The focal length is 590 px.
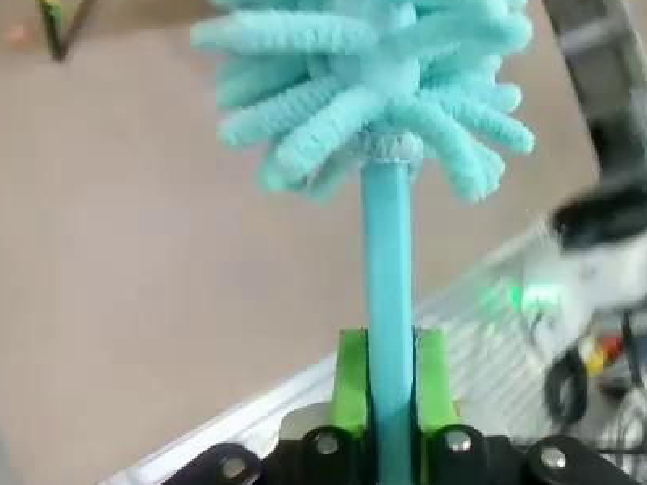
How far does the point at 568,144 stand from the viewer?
1.114 m

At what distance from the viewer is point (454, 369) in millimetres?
1024

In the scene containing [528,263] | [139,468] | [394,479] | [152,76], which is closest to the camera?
[394,479]

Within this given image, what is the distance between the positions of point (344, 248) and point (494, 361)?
0.519m

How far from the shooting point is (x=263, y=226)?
26.55 inches

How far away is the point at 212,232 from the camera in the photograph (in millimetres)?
635

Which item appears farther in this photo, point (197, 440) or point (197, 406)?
point (197, 440)

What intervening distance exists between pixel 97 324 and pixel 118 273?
0.184 ft

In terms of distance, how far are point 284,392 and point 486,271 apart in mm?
510

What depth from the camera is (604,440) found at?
3.726 feet

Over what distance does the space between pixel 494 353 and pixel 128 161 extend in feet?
2.607

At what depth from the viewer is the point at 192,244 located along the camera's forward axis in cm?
62.0

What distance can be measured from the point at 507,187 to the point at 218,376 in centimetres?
59.7

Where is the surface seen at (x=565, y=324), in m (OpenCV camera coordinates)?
(0.490, 0.173, 1.119)

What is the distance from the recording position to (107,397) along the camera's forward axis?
21.28 inches

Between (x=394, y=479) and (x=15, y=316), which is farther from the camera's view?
(x=15, y=316)

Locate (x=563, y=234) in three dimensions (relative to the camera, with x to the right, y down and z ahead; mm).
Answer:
(1014, -29, 2335)

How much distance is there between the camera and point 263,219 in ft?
2.216

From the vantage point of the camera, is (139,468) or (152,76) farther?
(139,468)

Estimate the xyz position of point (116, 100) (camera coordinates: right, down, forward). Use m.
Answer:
(-0.222, -0.147, 0.585)

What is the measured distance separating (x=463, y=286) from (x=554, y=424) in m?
0.422

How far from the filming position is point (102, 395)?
0.537 m

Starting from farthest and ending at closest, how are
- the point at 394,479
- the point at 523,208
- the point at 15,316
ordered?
the point at 523,208 > the point at 15,316 > the point at 394,479
